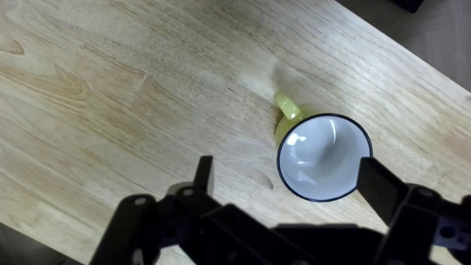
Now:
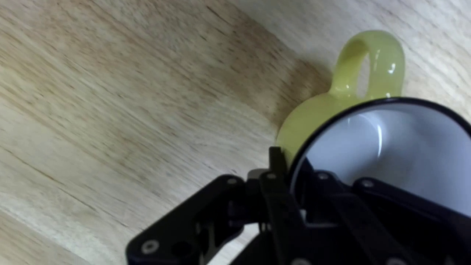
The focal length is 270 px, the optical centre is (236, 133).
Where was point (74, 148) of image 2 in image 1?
[156, 169]
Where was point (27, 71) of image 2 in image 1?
[129, 129]
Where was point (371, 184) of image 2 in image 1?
on the gripper
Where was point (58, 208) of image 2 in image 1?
hidden
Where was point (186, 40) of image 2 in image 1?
[217, 106]
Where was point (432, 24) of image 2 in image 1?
[354, 88]
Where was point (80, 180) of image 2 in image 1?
[160, 187]
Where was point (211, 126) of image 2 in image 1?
[234, 151]
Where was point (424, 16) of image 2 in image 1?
[349, 84]
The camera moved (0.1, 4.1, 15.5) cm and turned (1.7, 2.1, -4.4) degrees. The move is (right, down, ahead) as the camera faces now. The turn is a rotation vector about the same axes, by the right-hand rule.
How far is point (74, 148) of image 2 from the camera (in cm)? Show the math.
In image 1: (156, 169)
Lens distortion: small
Without the rotation = (156, 169) rotated by (-1.7, -2.1, 4.4) degrees = (142, 171)
Shift in x = 142 - 74 = 68 px
Pixels from centre = 142 - 236 = -94 px
Depth = (focal length * move right - pixels from centre * move ahead) / shift = (270 * 0.1 - (-94) * 15.5) / 68 = (27 - (-1457)) / 68 = 1484 / 68 = 21.8 cm
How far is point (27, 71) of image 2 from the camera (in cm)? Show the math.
In image 1: (129, 129)
Lens distortion: small
Without the rotation = (129, 129) rotated by (-1.7, -2.1, 4.4) degrees = (118, 128)
Shift in x = 118 - 27 = 91 px
Pixels from centre = 118 - 236 = -118 px
Depth = (focal length * move right - pixels from centre * move ahead) / shift = (270 * 0.1 - (-118) * 15.5) / 91 = (27 - (-1829)) / 91 = 1856 / 91 = 20.4 cm
